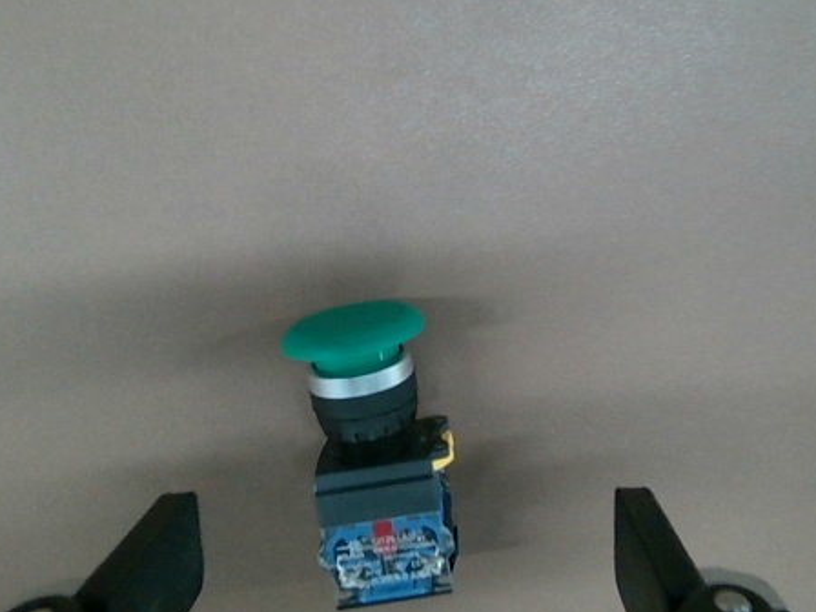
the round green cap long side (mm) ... 40
